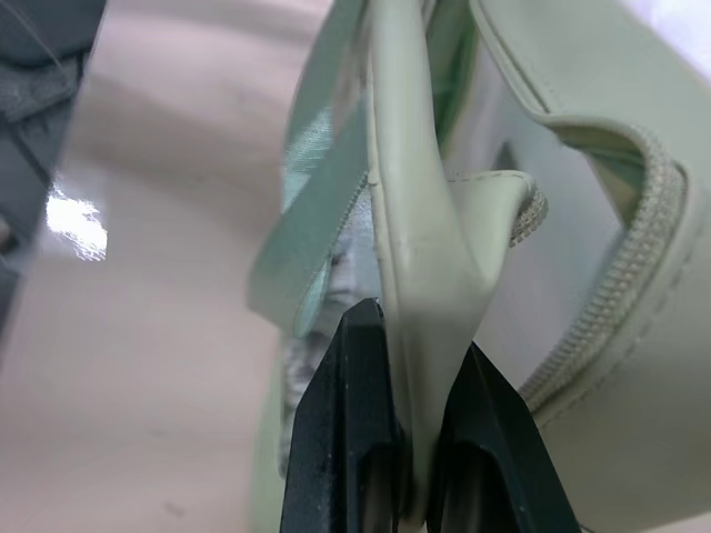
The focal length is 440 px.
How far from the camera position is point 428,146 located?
76 millimetres

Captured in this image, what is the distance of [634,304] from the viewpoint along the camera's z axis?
0.067 meters

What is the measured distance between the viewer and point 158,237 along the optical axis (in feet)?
0.753

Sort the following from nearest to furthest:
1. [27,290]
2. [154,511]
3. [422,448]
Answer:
[422,448] < [154,511] < [27,290]

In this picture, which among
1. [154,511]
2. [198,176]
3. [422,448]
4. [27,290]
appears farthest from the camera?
[198,176]

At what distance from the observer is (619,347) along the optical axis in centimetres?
6.9

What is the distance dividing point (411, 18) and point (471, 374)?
6.4cm

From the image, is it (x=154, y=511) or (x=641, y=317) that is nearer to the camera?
(x=641, y=317)

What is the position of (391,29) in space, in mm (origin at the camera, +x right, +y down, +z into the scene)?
(7, -42, 77)

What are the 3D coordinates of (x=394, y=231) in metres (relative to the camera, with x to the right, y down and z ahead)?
(0.007, -0.005, 0.066)

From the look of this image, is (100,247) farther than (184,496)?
Yes

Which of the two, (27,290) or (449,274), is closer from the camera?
(449,274)

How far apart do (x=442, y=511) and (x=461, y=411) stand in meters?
0.016

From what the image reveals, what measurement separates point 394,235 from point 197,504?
0.143m

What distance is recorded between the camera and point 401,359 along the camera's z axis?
0.064 m

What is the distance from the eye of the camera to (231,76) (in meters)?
0.340

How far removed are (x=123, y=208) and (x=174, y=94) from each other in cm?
11.6

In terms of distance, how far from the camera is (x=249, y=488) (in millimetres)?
165

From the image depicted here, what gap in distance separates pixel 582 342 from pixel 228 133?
0.276m

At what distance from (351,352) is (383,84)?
1.98 inches

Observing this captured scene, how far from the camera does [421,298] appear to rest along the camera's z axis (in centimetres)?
6.3

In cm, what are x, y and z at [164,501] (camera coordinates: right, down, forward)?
(-6.7, 8.4, 15.7)

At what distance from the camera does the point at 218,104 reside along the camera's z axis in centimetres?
31.3
